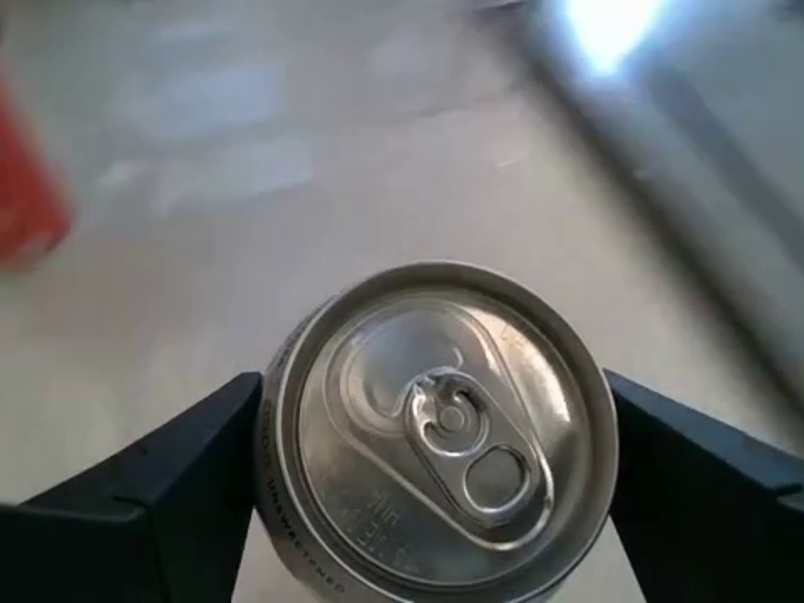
[request] Say how far the tool tip is from the can seen at (x=438, y=451).
[reply] 0.027 meters.
